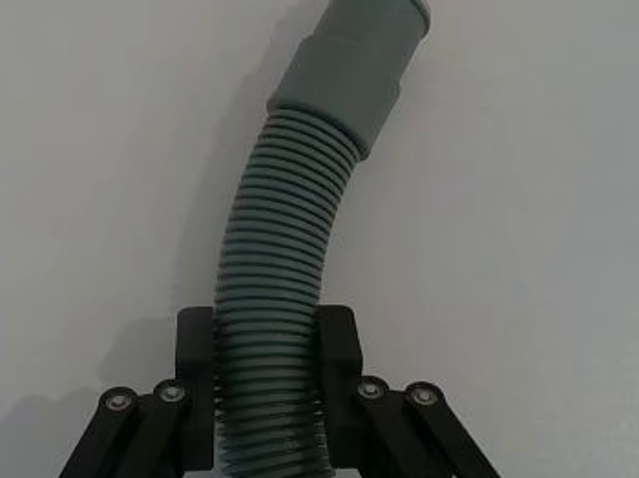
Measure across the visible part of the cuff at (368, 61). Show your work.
Real span ≈ 2.3 cm
Edges: (312, 32), (401, 79)
Span in the image = √((401 - 312)² + (79 - 32)²) = 101 px
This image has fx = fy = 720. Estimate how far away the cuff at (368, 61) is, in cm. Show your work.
Depth = focal length · real span / span in the image = 720 · 2.3 / 101 = 16.4 cm
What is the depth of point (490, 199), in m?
0.162
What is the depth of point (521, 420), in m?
0.156
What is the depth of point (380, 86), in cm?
16.3
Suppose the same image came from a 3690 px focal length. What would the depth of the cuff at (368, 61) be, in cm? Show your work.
Depth = focal length · real span / span in the image = 3690 · 2.3 / 101 = 84.0 cm
